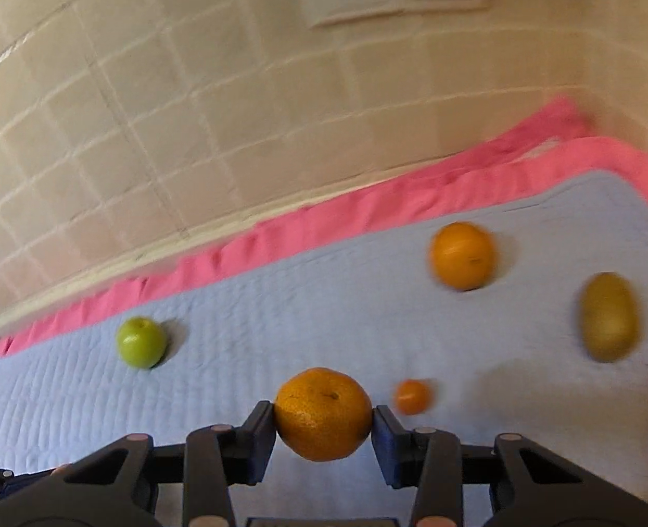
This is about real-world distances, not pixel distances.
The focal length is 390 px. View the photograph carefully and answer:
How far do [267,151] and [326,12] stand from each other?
155 millimetres

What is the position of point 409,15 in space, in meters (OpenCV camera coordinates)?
(0.077, -0.236, 0.304)

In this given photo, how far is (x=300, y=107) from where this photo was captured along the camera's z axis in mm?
359

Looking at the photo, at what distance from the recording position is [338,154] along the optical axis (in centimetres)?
39.9

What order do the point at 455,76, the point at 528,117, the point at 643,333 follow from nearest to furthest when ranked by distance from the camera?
the point at 643,333, the point at 455,76, the point at 528,117

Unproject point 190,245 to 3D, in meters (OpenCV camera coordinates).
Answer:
(-0.153, -0.024, 0.430)

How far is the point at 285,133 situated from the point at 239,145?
0.05 meters

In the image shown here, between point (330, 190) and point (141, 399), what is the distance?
0.945 feet

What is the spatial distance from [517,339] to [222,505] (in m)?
0.27

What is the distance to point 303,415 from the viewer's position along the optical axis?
0.11 m

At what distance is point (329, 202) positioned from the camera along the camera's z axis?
15.91 inches

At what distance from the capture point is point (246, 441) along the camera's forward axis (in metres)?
0.09

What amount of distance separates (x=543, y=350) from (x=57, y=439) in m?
0.45

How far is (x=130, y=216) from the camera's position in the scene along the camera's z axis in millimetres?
403

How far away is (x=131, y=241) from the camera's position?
42.5cm

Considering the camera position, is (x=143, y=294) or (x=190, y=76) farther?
(x=143, y=294)

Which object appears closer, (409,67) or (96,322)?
(409,67)

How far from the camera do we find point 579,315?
0.878 ft

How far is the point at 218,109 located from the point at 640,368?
43.1cm

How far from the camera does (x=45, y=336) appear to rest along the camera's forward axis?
394mm

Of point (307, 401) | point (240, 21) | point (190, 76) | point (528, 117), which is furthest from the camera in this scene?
point (528, 117)

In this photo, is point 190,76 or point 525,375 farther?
point 190,76

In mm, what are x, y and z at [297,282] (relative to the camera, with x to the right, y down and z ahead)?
(-24, 18, 365)
